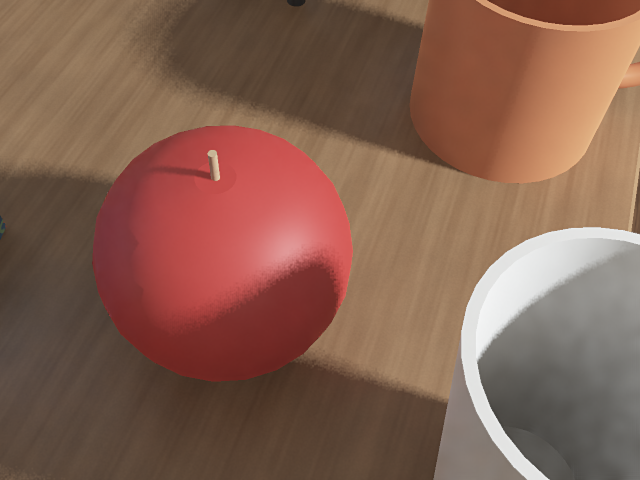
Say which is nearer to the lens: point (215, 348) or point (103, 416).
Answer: Point (215, 348)
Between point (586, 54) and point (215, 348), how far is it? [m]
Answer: About 0.160m
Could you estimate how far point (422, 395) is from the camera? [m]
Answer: About 0.249m
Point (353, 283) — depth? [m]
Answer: About 0.273m
